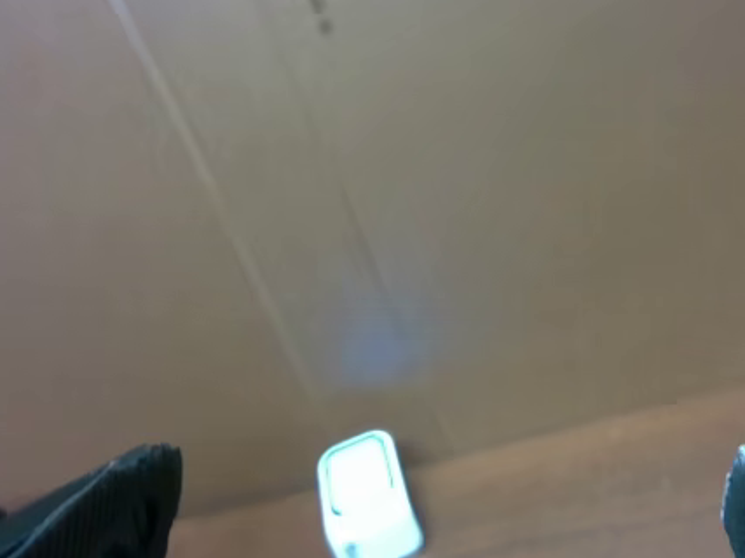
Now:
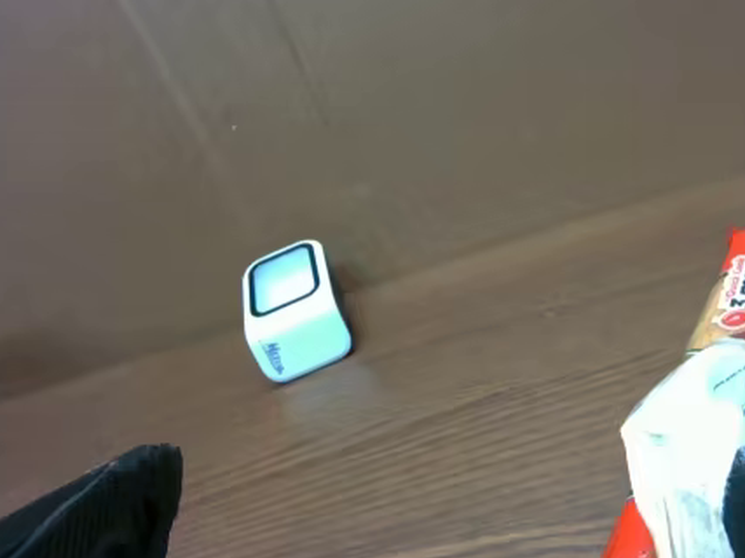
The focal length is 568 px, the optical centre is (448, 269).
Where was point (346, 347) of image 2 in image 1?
[417, 546]
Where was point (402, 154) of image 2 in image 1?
[463, 355]
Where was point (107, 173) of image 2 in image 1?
[194, 357]
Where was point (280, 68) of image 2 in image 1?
[360, 284]
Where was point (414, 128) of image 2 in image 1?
[475, 335]
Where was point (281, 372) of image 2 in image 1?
out of view
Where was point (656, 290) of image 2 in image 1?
[701, 520]
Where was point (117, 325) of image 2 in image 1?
[185, 483]
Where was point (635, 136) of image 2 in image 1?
[672, 350]
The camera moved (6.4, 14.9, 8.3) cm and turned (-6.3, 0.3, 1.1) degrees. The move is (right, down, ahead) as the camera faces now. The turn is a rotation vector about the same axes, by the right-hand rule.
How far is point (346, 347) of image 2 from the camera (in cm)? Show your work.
Match in image 1: (417, 546)
Lens distortion: small
Corrected for the turn = (417, 546) rotated by (6.3, -0.3, -1.1) degrees = (420, 473)
Disparity in y = 473 - 347 = 126 px
Pixels from centre = 473 - 269 = 204 px
Depth = (focal length * move down - pixels from centre * move ahead) / disparity = (568 * 14.9 - 204 * 8.3) / 126 = (8463.2 - 1693.2) / 126 = 6770 / 126 = 53.7 cm
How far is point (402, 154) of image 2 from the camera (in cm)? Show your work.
Match in image 1: (463, 355)
Lens distortion: small
Corrected for the turn = (463, 355) rotated by (6.3, -0.3, -1.1) degrees = (461, 292)
Disparity in y = 292 - 154 = 138 px
Pixels from centre = 292 - 269 = 23 px
Depth = (focal length * move down - pixels from centre * move ahead) / disparity = (568 * 14.9 - 23 * 8.3) / 138 = (8463.2 - 190.9) / 138 = 8272.3 / 138 = 59.9 cm
